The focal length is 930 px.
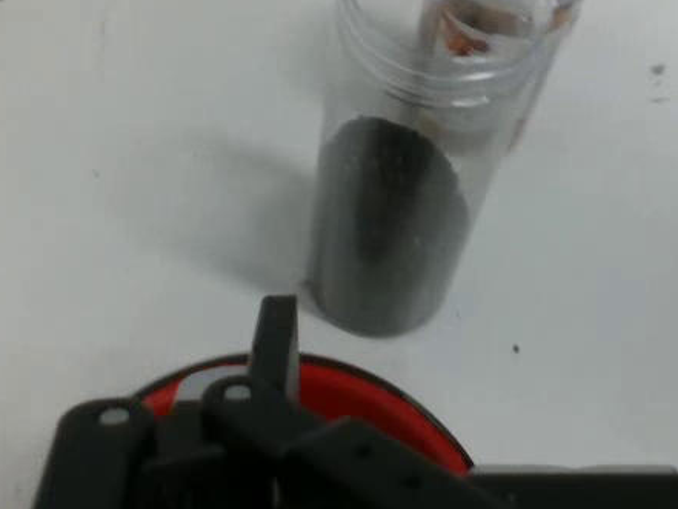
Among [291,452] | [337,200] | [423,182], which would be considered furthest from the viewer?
[337,200]

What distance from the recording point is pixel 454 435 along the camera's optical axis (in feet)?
1.238

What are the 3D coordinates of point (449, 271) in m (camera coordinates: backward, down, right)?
(-0.378, 0.007, 0.045)

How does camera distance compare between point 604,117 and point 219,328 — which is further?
point 604,117

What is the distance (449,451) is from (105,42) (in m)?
0.268

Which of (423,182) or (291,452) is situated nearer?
(291,452)

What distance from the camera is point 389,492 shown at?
0.348 feet

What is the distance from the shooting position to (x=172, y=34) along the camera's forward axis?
46.8 cm

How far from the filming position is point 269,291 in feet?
1.321

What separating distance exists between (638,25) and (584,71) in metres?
0.048

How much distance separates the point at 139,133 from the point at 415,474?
35.4 cm

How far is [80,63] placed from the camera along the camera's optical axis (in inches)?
17.90

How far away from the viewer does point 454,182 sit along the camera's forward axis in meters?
0.305

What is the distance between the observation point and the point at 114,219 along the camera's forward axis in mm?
415

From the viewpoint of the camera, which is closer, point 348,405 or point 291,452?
point 291,452

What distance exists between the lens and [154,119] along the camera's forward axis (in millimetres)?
442

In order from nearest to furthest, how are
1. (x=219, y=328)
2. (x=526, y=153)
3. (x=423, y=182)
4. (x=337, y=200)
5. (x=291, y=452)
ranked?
1. (x=291, y=452)
2. (x=423, y=182)
3. (x=337, y=200)
4. (x=219, y=328)
5. (x=526, y=153)

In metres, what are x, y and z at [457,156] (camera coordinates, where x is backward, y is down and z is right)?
(-0.290, -0.031, 0.037)

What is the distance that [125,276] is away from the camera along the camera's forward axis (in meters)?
0.402

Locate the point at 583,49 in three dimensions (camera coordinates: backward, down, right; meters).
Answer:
(-0.483, -0.107, 0.128)

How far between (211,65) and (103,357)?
15.9cm

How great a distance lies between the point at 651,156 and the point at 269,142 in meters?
0.186

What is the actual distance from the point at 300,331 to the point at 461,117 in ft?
0.504
